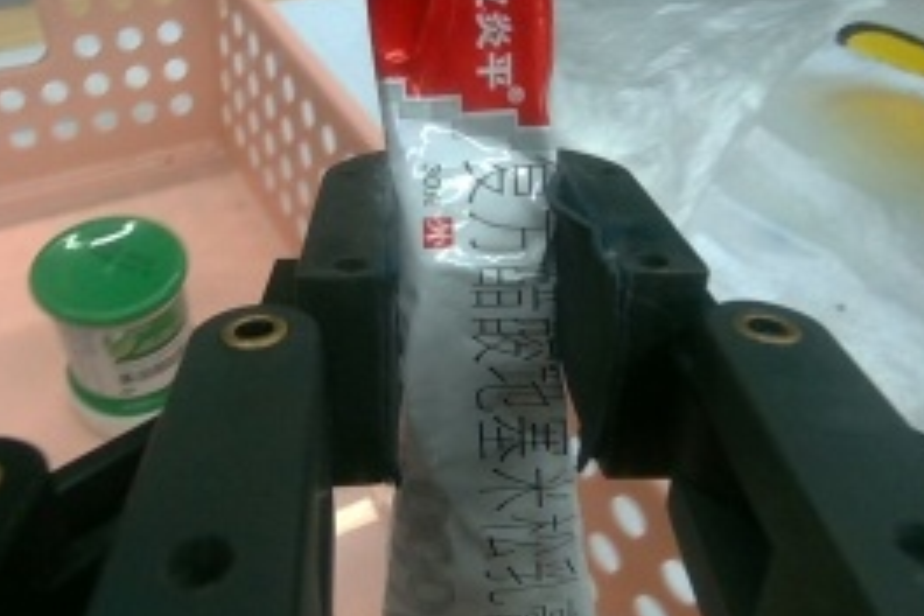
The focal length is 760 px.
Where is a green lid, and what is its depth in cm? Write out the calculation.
Position in the image: (106, 271)
Edges: (33, 271), (183, 271)
Size in pixels = 183 - 33 = 150 px
Actual size ~ 3.8 cm
Distance from the camera = focal length * actual size / size in pixels = 760 * 3.8 / 150 = 19.3 cm
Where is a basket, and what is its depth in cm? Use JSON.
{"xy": [92, 82], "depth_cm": 28.3}
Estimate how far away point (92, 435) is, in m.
0.224
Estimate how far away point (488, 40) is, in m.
0.087
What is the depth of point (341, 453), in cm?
8.7
